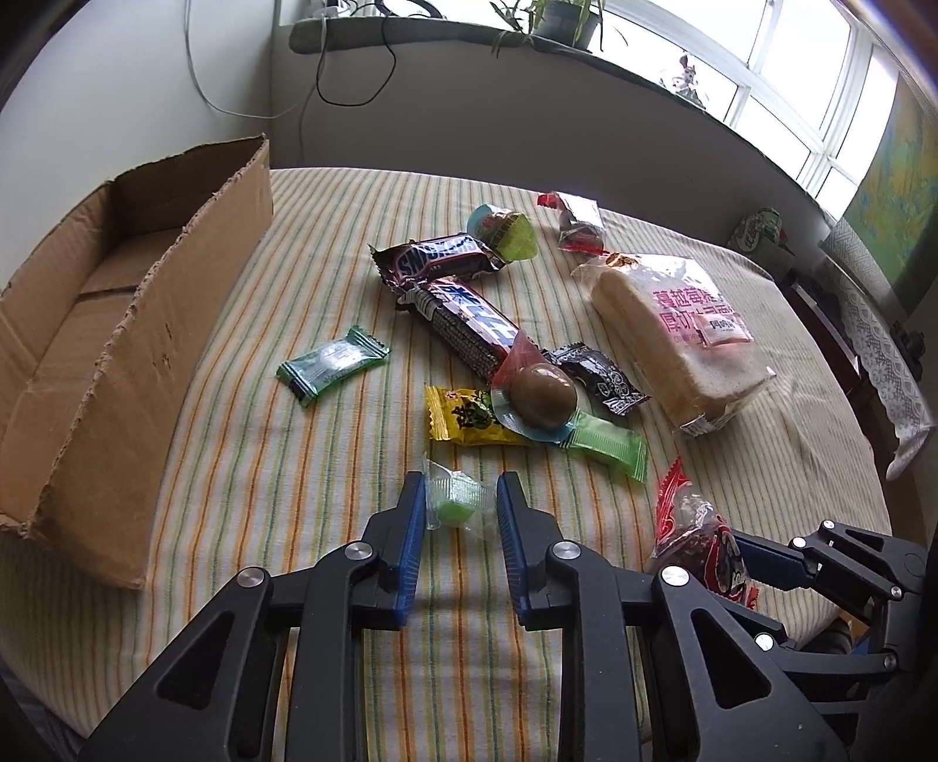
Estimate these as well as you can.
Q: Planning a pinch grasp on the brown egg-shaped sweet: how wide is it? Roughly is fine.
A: 3 cm
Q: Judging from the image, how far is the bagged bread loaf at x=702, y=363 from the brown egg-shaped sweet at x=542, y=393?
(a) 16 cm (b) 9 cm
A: b
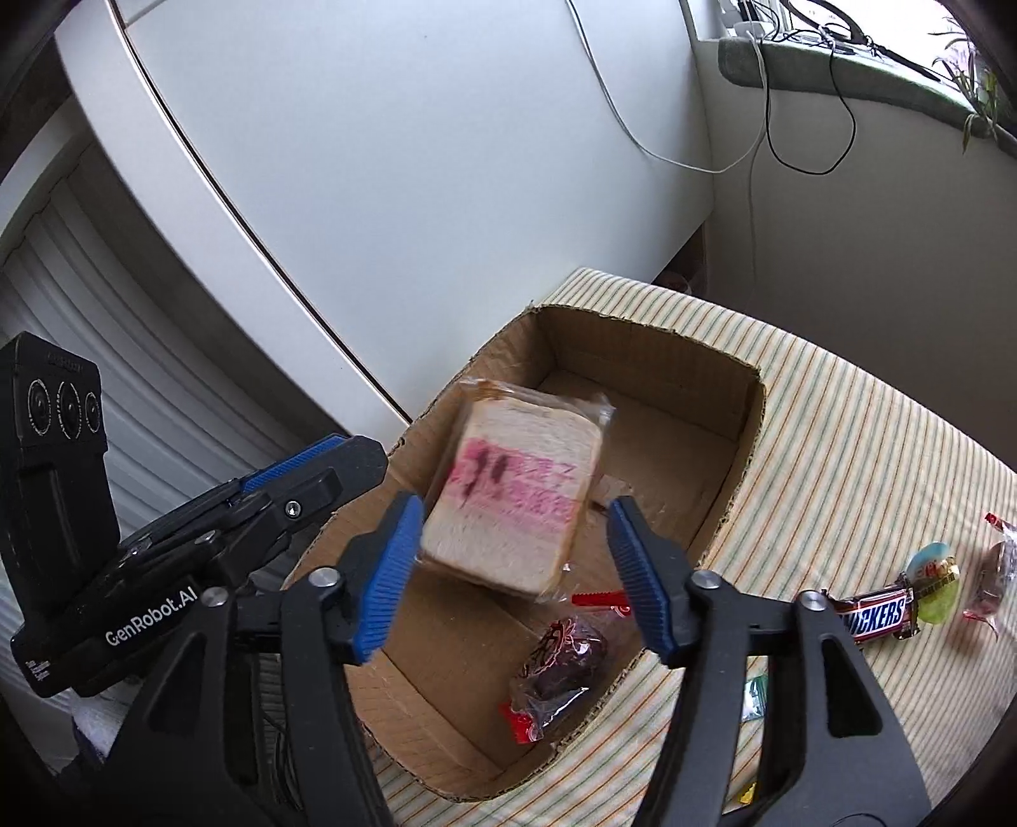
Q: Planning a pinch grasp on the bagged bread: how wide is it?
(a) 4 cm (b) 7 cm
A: b
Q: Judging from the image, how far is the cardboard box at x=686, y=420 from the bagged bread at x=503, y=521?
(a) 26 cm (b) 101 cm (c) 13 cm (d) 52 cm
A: c
